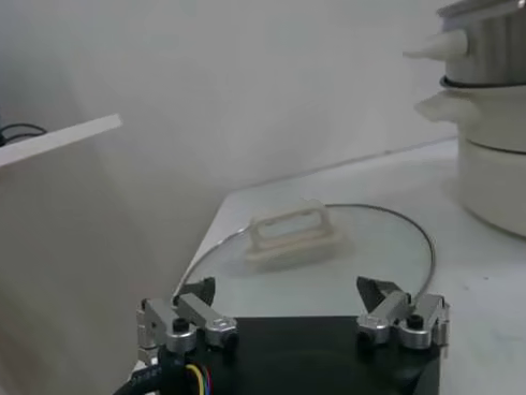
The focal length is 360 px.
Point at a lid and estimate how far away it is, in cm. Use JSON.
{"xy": [285, 273], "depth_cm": 40.0}
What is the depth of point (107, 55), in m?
0.67
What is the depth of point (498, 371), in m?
0.23
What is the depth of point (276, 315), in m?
0.34
